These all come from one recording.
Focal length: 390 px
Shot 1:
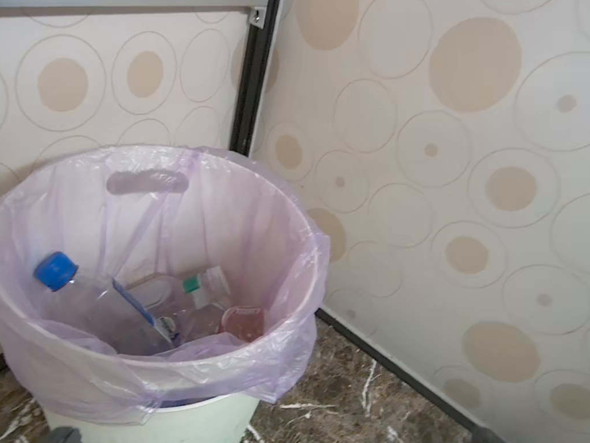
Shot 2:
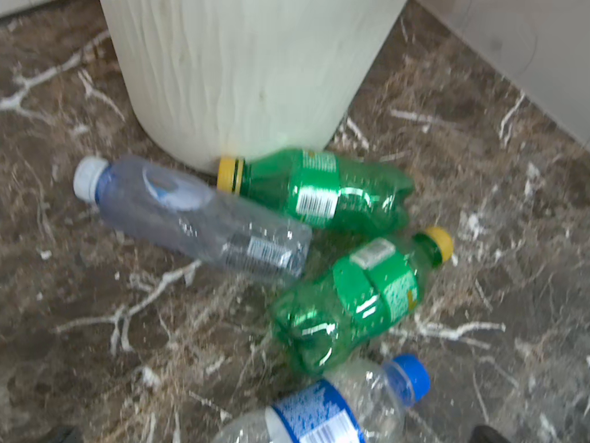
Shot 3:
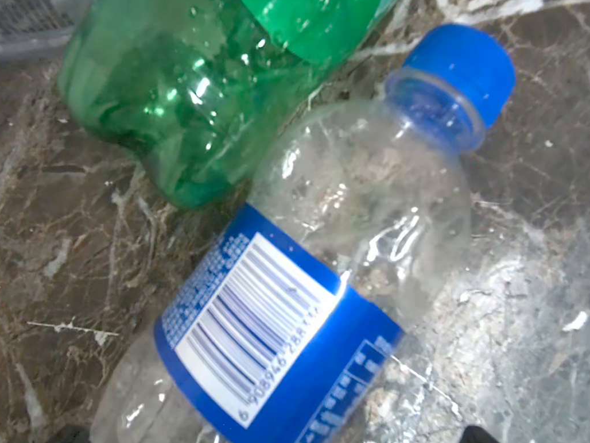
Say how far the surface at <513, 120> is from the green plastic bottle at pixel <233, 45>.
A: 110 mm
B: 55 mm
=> A
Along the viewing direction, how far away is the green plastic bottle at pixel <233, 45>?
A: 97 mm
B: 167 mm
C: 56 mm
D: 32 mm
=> A
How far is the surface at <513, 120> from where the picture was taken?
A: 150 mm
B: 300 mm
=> A
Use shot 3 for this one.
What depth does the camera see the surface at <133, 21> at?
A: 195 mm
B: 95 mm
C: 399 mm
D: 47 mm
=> B
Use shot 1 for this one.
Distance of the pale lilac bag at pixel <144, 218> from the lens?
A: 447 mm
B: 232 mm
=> A
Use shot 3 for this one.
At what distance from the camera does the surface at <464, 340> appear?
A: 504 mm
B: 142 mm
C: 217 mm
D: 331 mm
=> B
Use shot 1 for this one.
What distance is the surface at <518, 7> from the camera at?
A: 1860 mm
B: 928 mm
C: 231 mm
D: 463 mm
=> D
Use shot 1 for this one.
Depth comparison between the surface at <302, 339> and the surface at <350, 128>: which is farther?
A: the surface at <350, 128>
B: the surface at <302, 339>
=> A
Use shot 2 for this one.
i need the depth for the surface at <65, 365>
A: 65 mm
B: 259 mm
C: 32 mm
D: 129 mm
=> B
